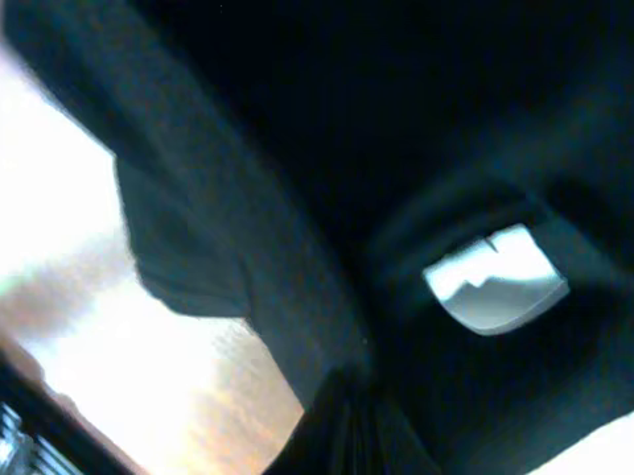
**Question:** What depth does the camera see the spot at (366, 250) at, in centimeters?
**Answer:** 16.0 cm.

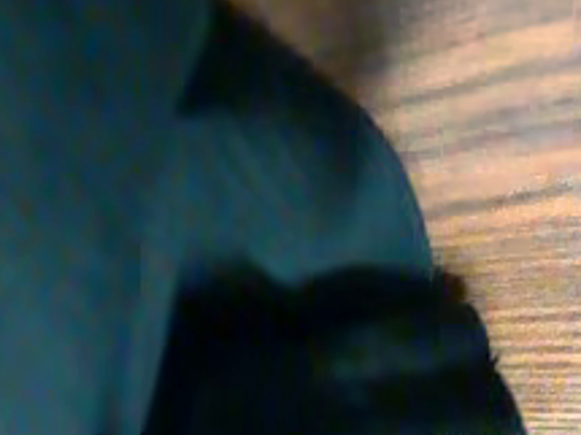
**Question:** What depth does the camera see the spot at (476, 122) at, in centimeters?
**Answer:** 12.8 cm.

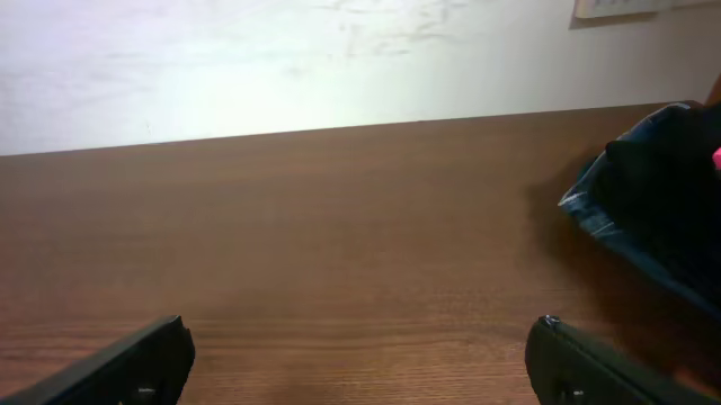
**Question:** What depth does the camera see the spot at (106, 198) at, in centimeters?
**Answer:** 48.9 cm.

